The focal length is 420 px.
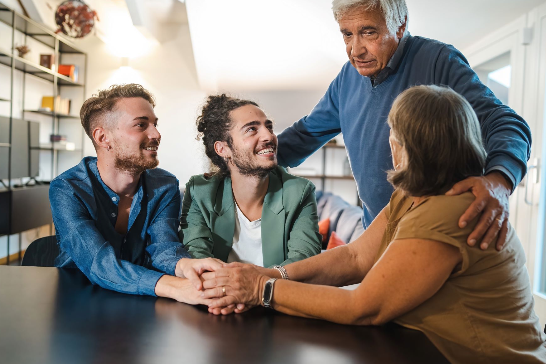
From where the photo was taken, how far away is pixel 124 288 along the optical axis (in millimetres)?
1168

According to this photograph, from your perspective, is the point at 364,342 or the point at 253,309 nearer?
the point at 364,342

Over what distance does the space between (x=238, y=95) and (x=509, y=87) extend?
2.91 meters

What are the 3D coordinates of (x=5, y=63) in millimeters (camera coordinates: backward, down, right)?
(-4796, -1362, -3065)

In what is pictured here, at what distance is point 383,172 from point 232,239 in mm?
670

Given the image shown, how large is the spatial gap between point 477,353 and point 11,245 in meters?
5.62

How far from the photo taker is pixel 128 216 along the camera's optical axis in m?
1.65

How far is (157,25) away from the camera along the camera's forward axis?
6.07 m

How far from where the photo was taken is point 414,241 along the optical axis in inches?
35.5

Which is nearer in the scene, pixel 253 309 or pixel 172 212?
pixel 253 309

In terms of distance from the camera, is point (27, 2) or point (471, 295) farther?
point (27, 2)

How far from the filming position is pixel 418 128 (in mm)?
957

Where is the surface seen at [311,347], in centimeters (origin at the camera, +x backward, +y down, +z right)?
(-82, 33, 8)

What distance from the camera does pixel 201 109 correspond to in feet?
6.52

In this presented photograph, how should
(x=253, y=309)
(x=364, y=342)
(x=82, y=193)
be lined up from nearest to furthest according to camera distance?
(x=364, y=342)
(x=253, y=309)
(x=82, y=193)

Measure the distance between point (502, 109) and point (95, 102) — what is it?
1.50 metres

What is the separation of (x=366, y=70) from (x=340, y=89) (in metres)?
0.30

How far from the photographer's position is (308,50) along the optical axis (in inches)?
218

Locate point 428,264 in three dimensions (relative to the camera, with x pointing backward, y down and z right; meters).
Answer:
(-0.89, 0.18, 0.33)

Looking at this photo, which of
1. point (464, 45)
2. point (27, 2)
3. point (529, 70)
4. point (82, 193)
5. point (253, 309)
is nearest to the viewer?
point (253, 309)

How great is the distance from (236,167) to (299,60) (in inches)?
169

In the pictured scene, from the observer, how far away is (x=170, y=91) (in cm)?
653

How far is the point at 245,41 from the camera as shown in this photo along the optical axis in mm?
5498
